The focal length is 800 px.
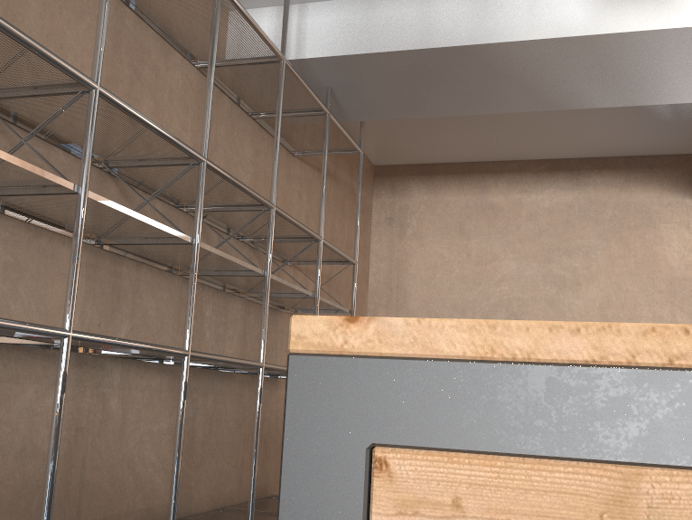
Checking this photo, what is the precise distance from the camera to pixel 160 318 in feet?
9.34

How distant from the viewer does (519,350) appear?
0.47 metres

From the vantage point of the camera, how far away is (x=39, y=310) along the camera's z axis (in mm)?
2206

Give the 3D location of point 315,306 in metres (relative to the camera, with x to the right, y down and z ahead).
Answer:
(-0.13, 0.19, 3.37)

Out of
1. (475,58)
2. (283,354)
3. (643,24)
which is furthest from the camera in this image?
(283,354)

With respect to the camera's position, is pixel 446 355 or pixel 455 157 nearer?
pixel 446 355

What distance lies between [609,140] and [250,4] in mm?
2656

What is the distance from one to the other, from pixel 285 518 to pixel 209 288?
278 cm

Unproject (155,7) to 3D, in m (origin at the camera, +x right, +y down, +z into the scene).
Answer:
(-0.64, -0.84, 2.66)

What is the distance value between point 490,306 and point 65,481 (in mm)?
3538

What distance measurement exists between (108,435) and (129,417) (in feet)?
0.42

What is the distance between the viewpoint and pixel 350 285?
5.20 m

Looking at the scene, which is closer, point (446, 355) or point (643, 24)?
point (446, 355)

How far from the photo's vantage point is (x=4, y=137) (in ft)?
6.78

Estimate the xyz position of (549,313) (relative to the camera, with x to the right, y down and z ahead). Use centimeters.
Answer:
(132, 35, 525)

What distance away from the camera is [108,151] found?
2.35m

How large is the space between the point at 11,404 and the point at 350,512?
1.86 meters

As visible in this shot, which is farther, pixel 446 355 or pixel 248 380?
pixel 248 380

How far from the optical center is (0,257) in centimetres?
205

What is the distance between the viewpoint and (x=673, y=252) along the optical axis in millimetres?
5104

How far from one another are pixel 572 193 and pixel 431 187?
944mm

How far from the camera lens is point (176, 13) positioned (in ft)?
8.84

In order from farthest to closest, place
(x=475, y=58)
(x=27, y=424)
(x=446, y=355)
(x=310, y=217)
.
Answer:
(x=310, y=217) → (x=475, y=58) → (x=27, y=424) → (x=446, y=355)
